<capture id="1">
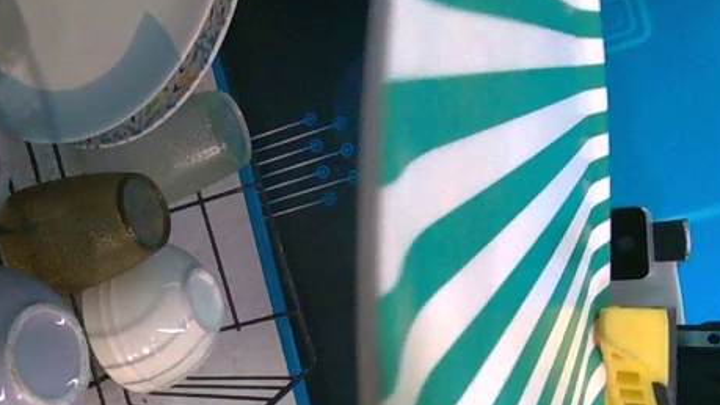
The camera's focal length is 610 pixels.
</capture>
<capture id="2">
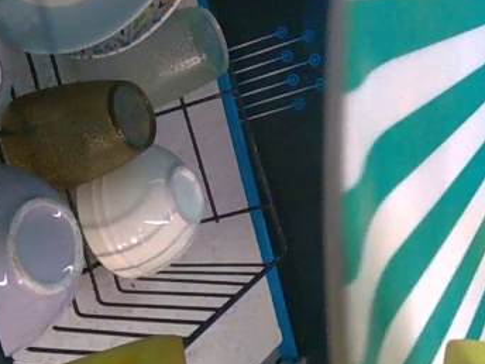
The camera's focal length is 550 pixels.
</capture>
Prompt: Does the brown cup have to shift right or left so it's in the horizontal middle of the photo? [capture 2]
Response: right

